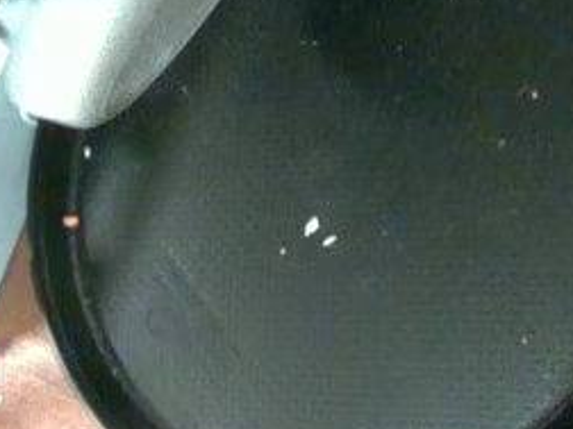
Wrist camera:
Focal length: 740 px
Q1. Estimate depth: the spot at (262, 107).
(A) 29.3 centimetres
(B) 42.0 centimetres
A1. (B) 42.0 centimetres

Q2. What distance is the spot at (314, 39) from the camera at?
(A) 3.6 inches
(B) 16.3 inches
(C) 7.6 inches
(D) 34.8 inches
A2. (B) 16.3 inches

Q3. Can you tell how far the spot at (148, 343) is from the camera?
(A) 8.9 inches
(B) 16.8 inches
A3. (B) 16.8 inches

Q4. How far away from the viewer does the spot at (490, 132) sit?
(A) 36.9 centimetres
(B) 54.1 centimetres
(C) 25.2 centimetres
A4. (A) 36.9 centimetres

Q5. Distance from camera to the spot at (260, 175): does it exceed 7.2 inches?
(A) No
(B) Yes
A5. (B) Yes

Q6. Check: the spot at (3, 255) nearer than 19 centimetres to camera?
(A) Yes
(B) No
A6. (B) No

